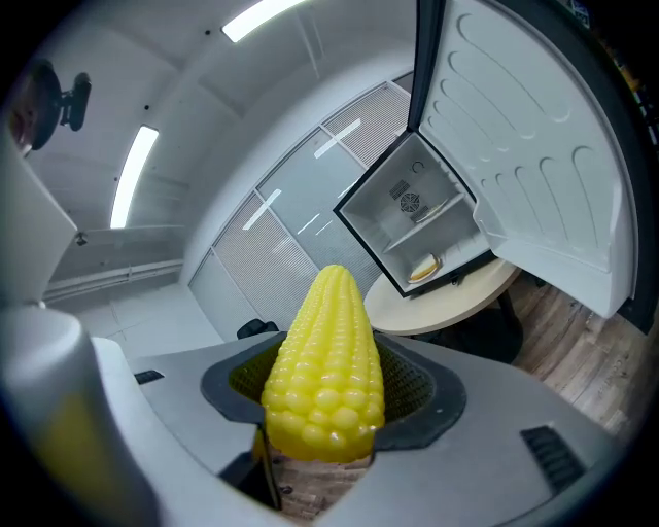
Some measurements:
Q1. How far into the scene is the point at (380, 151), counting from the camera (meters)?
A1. 1.389 meters or so.

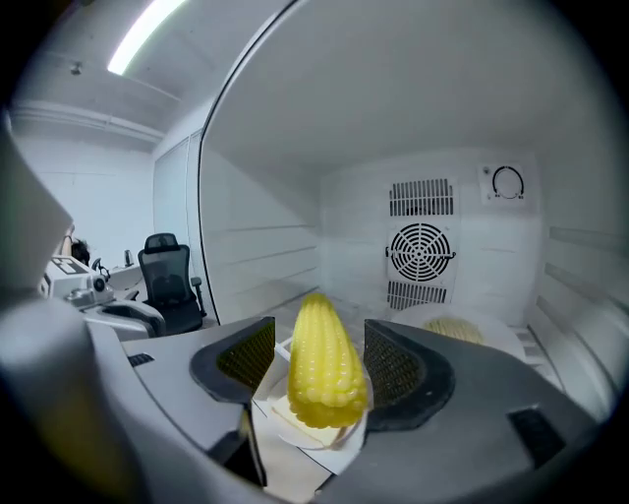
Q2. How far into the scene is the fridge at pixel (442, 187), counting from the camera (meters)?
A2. 0.145 meters or so.

